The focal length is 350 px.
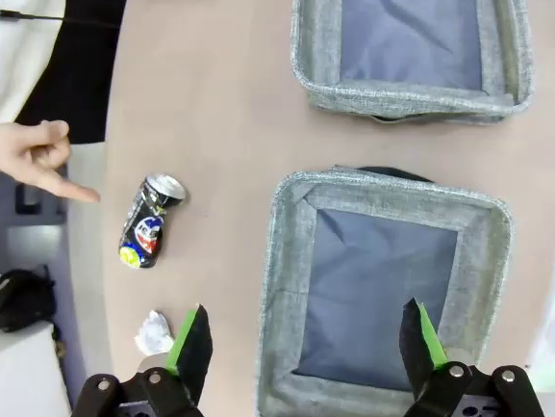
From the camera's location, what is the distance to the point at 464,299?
0.33 meters

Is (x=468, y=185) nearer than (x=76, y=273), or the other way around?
(x=468, y=185)

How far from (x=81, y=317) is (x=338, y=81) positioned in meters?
1.99

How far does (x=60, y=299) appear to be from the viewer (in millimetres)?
1784

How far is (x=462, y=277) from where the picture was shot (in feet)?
1.09

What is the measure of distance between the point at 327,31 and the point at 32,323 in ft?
7.28

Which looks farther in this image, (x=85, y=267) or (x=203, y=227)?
(x=85, y=267)

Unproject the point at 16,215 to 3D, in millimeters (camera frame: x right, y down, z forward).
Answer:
(-1305, 19, 1398)

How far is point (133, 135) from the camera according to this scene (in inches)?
17.21

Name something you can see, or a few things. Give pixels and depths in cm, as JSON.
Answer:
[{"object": "dark can", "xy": [147, 236], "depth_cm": 39.3}, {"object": "paper wad", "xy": [153, 331], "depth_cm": 42.3}]

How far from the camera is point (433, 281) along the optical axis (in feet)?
1.14

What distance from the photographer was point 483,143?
0.32 meters

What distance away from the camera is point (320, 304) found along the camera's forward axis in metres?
0.38

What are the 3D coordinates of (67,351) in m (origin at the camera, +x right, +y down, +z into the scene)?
(-1.366, 0.910, 1.833)

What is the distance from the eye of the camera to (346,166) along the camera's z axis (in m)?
0.37

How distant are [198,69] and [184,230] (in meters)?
0.20

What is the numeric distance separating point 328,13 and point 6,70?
0.42 m

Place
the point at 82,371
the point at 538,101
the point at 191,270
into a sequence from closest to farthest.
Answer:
the point at 538,101, the point at 191,270, the point at 82,371
